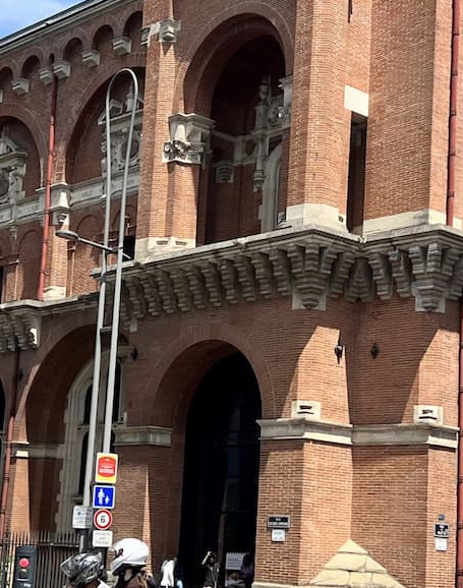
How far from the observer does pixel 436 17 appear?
29483 mm

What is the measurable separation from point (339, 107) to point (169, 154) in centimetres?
549

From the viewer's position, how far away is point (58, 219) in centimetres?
3959

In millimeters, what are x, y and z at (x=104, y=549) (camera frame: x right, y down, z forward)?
(-2894, 5840, 29548)

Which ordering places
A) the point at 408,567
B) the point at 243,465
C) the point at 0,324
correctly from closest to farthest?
the point at 408,567 → the point at 243,465 → the point at 0,324

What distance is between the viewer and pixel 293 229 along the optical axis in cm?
2834

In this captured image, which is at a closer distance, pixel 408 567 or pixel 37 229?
pixel 408 567

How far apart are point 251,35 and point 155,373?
9.06 m

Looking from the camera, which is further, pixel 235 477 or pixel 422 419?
pixel 235 477

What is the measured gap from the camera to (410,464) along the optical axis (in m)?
27.5

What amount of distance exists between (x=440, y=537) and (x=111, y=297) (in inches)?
458

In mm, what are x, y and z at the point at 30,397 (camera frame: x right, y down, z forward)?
(-5818, 2990, 37619)

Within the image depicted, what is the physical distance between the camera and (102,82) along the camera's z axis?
39.0m

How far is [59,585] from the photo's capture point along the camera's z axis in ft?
110

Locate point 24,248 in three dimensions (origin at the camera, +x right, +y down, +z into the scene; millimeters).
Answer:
(-6507, -1431, 41043)

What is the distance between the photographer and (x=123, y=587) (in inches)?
461

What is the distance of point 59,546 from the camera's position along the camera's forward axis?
34536 mm

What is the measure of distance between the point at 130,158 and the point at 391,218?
11414 mm

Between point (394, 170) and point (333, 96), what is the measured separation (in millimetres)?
2213

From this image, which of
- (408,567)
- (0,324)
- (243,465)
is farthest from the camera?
(0,324)

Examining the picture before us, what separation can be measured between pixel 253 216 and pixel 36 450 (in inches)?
383

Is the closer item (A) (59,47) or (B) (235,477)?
(B) (235,477)

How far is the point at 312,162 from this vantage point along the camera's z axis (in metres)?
29.0
